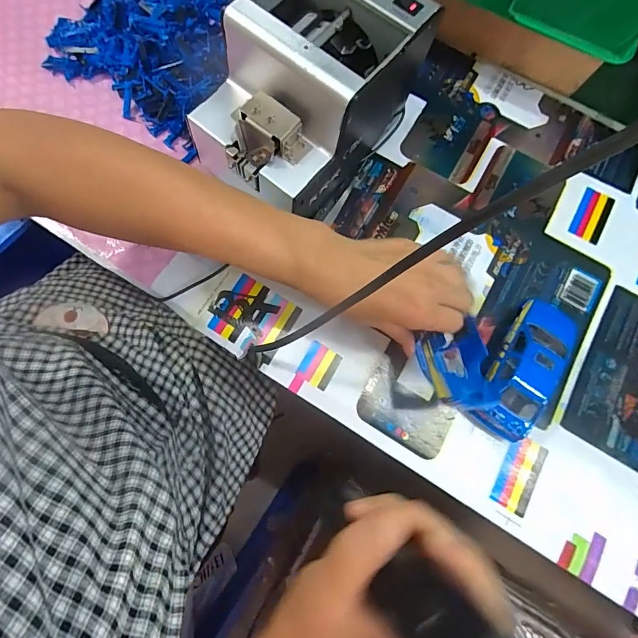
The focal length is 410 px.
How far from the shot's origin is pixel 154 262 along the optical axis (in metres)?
0.384

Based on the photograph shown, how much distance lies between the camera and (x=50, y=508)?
24.1 cm

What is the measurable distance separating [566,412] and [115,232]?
1.364 ft

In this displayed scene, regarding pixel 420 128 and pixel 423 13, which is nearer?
pixel 423 13

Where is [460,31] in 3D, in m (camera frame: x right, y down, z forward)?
(0.155, -0.319, 0.436)

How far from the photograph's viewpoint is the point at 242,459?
1.715 feet

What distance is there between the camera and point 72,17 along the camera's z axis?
0.423 m

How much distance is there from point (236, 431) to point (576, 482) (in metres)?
0.343

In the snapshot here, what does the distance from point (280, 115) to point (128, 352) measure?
34.2 cm

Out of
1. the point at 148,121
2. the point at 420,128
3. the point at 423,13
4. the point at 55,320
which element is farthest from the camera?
the point at 55,320

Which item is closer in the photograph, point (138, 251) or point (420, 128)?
point (138, 251)

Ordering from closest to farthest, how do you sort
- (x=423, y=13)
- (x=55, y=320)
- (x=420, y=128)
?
(x=423, y=13), (x=420, y=128), (x=55, y=320)

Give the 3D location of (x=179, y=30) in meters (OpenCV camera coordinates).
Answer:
(-0.151, -0.311, 0.405)

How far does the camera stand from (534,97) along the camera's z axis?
0.473m

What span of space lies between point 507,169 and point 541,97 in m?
0.114

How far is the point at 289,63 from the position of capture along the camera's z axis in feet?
0.933

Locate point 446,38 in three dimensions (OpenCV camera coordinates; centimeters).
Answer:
(14.4, -32.1, 45.1)

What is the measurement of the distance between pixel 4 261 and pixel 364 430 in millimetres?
664

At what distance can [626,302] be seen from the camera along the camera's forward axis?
42.9 centimetres

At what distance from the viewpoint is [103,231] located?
0.934ft

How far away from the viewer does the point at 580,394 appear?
0.406 metres

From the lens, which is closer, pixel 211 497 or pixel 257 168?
pixel 257 168

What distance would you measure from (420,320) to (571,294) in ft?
0.703
